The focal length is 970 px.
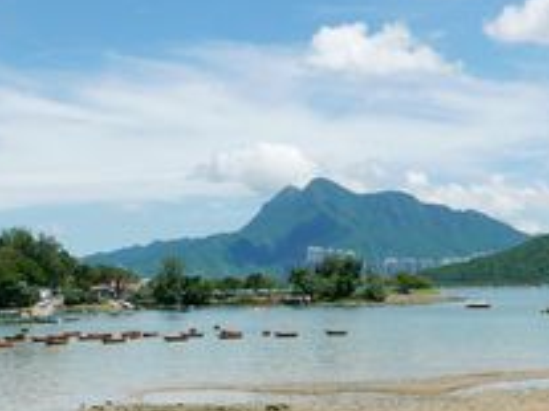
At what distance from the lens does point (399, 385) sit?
68.5m

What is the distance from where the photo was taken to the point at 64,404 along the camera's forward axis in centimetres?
6508

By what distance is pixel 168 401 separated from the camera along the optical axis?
213 ft

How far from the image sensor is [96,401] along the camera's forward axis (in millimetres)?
65818

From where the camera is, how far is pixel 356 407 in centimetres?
5751

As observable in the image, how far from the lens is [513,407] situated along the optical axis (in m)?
54.9

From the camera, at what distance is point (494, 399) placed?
193 ft
